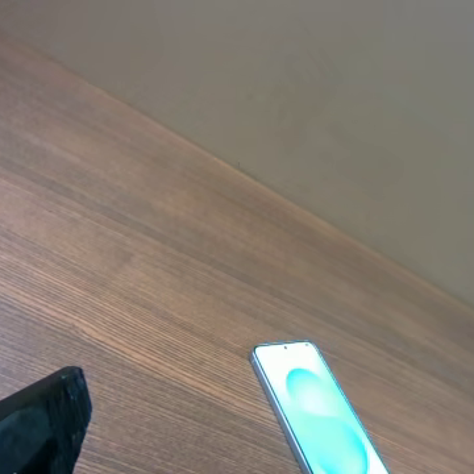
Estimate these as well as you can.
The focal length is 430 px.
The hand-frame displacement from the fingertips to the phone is 20mm to the right, 198mm down and 149mm forward.
